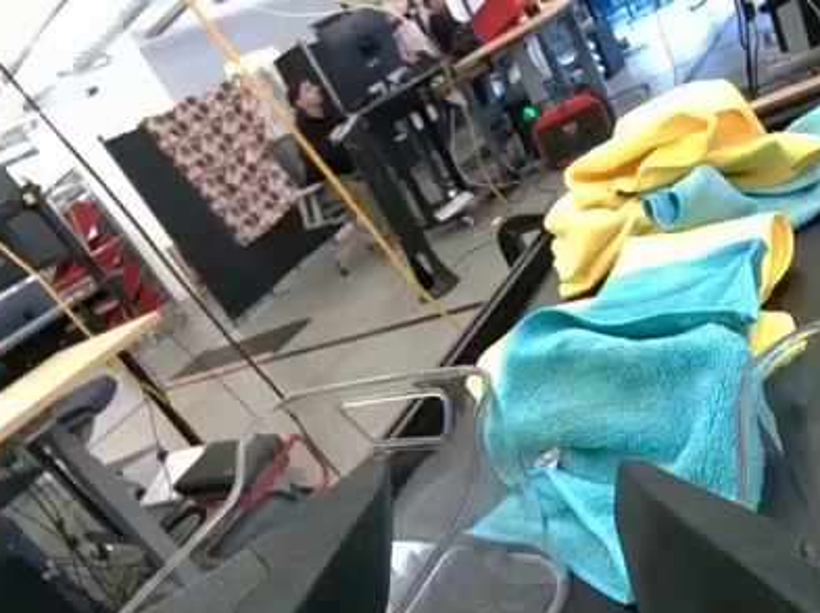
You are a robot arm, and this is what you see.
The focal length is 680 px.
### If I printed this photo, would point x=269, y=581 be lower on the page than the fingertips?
Yep.

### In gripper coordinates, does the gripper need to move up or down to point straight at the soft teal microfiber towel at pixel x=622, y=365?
Down.

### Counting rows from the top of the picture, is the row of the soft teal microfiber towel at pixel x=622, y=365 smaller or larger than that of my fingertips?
Smaller.

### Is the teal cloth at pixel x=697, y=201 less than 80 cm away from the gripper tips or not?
Yep.

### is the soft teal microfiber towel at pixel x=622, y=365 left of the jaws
Nope.

